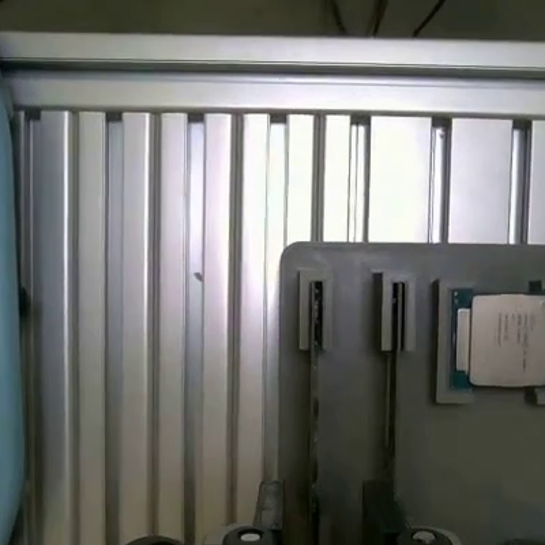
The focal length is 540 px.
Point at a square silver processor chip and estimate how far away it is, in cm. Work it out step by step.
Position in the image: (508, 333)
Edges: (508, 294), (508, 386)
Size in the image = 386 - 294 = 92 px
Actual size ~ 4.2 cm
Depth = focal length * actual size / size in the image = 540 * 4.2 / 92 = 24.7 cm
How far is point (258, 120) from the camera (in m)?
0.262
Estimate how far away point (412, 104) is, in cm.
25.9
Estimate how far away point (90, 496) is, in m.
0.270
